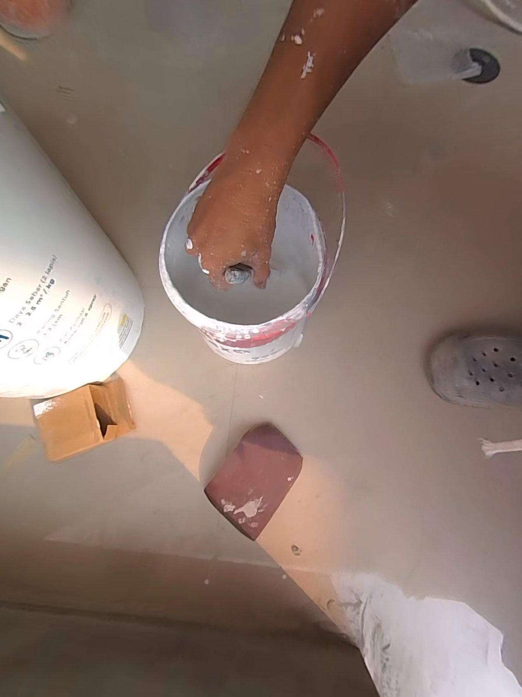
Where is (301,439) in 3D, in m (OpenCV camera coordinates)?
(0.061, 0.137, 0.455)

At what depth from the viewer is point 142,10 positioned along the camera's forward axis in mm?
781

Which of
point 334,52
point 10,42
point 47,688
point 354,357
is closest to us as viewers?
point 334,52

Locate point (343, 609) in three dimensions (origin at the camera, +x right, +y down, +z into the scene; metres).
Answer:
(0.108, 0.341, 0.396)

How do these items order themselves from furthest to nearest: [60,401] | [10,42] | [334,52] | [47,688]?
[10,42]
[60,401]
[47,688]
[334,52]

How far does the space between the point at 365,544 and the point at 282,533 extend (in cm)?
11.8

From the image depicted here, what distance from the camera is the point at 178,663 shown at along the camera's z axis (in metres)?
0.340

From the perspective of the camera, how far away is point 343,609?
0.396 meters

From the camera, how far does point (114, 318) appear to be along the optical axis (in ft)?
1.322

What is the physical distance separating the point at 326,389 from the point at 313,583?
266 mm

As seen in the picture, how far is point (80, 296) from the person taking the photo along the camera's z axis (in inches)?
12.88

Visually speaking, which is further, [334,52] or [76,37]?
[76,37]

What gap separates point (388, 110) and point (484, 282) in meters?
0.401

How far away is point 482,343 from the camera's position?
450mm

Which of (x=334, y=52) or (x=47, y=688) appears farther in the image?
(x=47, y=688)

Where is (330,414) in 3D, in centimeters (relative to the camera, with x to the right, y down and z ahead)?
(11.2, 10.6, 48.5)

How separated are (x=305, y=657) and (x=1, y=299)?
19.34 inches

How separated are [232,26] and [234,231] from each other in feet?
3.239

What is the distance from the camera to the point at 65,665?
330 mm

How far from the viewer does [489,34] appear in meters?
0.635

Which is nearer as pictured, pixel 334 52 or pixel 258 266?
pixel 334 52

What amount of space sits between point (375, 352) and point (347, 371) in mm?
63

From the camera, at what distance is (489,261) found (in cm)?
53.7
